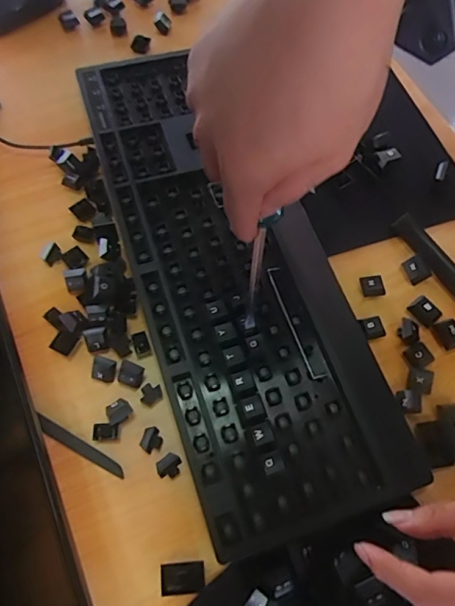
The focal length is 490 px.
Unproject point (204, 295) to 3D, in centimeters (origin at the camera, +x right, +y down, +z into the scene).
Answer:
(-1.8, -0.5, 37.6)

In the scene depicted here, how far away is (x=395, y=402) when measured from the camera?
1.181ft

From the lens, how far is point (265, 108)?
199 millimetres

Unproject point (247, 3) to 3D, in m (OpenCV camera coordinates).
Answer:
(0.008, -0.120, 0.194)

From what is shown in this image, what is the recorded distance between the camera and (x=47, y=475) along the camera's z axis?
33.3 centimetres

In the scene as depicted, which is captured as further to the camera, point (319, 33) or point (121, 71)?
point (121, 71)

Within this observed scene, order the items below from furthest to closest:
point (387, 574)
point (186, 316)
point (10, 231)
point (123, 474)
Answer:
point (10, 231), point (186, 316), point (123, 474), point (387, 574)

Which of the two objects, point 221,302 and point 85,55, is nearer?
point 221,302

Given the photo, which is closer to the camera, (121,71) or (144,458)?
(144,458)

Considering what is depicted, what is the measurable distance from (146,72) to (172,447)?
35.4 cm

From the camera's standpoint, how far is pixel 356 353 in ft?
1.241

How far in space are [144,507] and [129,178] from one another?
26.0 centimetres

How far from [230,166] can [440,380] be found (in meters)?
0.252

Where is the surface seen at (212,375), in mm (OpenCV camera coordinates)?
(-11, 52, 351)

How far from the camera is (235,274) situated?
38.3 cm

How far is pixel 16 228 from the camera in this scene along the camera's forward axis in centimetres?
41.3

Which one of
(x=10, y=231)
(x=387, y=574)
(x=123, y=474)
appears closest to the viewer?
(x=387, y=574)

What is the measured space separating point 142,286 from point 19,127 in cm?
21.4

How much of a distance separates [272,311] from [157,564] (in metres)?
0.191

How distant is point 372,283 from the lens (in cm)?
39.0

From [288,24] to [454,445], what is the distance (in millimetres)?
289

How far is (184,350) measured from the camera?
0.357 m

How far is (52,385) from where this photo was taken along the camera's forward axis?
1.172 feet
